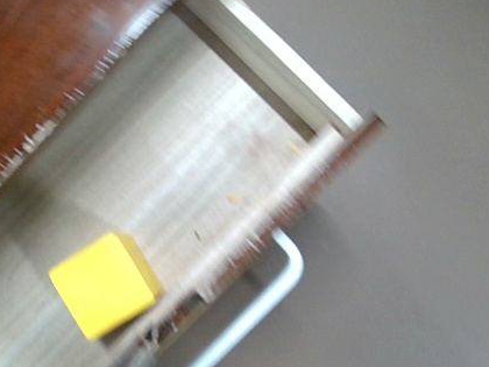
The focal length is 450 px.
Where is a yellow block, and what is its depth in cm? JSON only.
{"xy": [106, 282], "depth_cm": 27.3}
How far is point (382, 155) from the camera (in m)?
0.430
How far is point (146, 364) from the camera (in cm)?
27.2
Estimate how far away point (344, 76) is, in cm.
43.5
